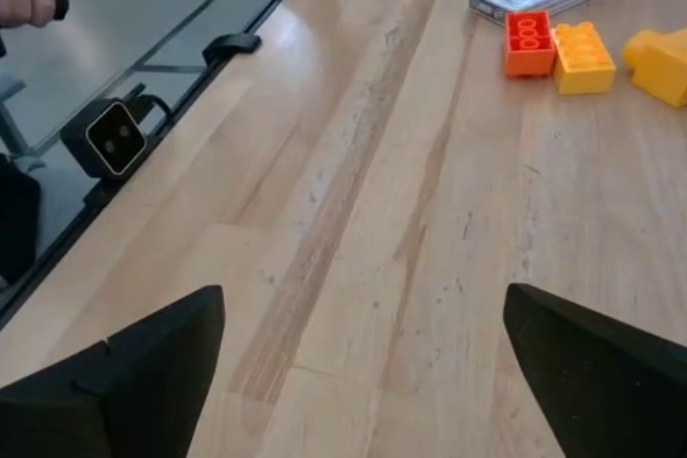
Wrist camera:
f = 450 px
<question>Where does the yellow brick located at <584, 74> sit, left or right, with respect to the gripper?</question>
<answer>Looks like right.</answer>
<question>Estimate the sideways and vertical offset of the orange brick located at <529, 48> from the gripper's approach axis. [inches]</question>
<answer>The gripper should go 5.6 inches right and 2.6 inches up.</answer>
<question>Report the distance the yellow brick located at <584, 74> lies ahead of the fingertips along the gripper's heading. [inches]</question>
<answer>9.0 inches in the pointing direction.</answer>
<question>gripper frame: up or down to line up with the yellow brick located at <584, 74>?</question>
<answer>Move up.</answer>
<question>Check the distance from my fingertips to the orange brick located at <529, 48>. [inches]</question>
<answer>Something like 11.9 inches.</answer>
